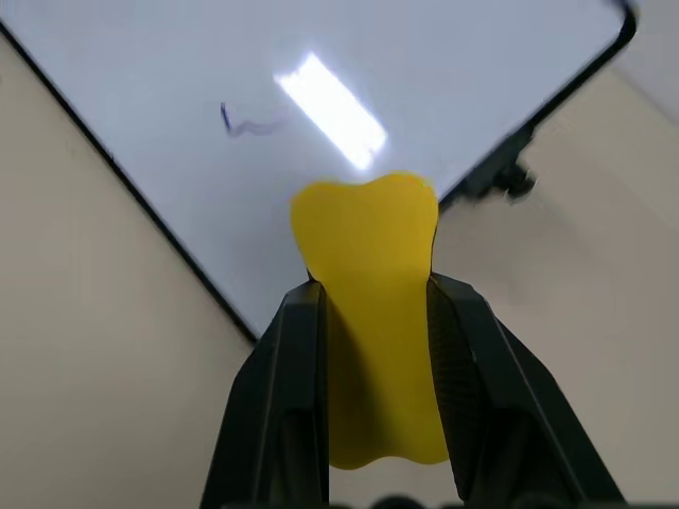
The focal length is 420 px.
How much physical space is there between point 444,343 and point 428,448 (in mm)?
28

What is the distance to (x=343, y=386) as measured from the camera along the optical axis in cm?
9.4

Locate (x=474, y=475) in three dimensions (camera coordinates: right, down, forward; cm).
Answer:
(2.3, 3.6, 6.8)

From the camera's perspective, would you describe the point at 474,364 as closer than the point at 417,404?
Yes

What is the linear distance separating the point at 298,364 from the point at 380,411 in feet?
0.117

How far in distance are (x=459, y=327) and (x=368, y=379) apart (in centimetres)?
3.0

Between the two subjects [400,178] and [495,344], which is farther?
[400,178]

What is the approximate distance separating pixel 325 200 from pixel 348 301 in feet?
0.081

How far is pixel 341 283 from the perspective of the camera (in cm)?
9.7

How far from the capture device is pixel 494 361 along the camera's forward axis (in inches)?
2.59

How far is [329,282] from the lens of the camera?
0.097 m

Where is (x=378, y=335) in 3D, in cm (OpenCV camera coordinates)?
(1.0, 1.8, 9.4)

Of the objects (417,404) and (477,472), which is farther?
(417,404)

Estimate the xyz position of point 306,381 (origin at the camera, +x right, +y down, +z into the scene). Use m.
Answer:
(-0.004, 0.019, 0.064)

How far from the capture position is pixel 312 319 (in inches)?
2.94

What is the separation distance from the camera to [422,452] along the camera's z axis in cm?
9.2

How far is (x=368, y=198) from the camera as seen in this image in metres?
0.101

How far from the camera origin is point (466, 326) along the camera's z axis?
71mm

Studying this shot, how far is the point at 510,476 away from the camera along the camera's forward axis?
6.5 centimetres
